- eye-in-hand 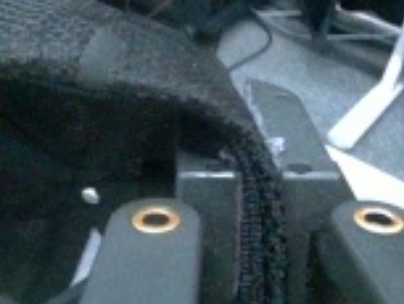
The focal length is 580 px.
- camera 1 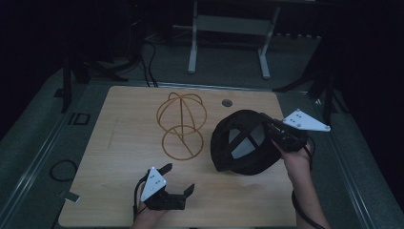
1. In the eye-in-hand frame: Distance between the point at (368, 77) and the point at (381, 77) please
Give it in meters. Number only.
0.05
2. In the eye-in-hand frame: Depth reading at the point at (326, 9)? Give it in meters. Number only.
1.76
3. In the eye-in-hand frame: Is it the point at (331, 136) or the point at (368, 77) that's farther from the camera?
point at (368, 77)
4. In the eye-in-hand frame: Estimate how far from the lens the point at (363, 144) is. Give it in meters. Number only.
1.63
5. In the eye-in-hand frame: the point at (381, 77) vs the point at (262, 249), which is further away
point at (381, 77)
